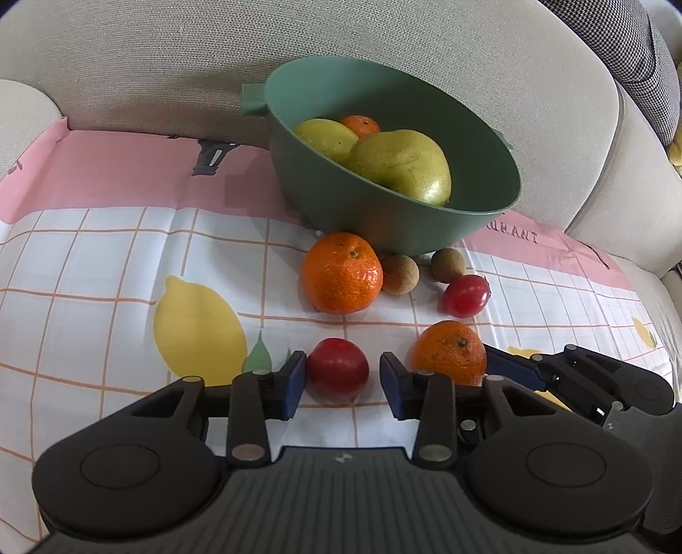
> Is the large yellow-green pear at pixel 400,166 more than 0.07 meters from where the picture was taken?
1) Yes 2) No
1)
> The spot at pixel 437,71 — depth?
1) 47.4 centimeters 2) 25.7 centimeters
2)
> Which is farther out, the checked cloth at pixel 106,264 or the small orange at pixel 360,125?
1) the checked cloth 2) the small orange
2)
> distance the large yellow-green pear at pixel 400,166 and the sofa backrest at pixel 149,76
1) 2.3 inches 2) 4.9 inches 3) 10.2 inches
3)
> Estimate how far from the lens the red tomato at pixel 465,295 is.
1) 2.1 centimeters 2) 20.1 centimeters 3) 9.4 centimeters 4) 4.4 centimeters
2)
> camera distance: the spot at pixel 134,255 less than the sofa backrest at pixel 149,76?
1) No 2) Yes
2)
